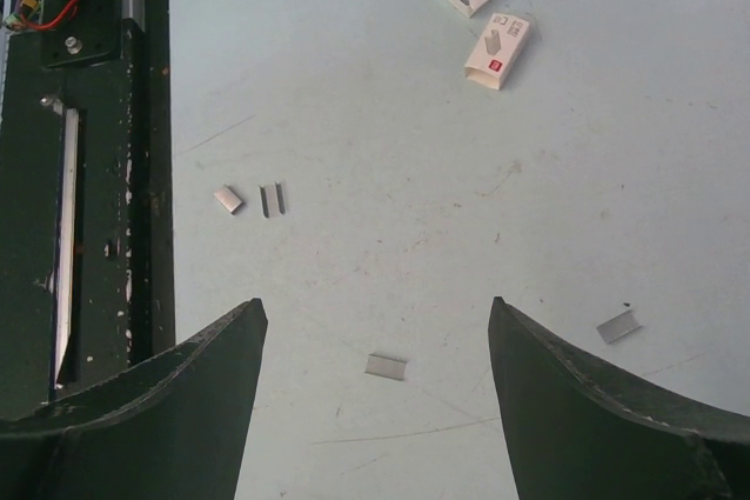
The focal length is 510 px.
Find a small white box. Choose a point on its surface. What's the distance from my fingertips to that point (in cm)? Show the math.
Where the fingertips would meet: pixel (375, 314), depth ~ 14.9 cm
Small white box: pixel (502, 39), depth ~ 38.5 cm
Forward = object depth - fingertip depth = 38.5 - 14.9 = 23.6 cm
Right of the fingertips ~ 9.5 cm
Down from the fingertips ~ -18.3 cm
Distance = sqrt(forward**2 + right**2 + down**2) = sqrt(23.6**2 + 9.5**2 + (-18.3)**2) = 31.3 cm
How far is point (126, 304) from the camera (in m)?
0.380
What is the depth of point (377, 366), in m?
0.349
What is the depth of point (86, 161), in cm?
41.8
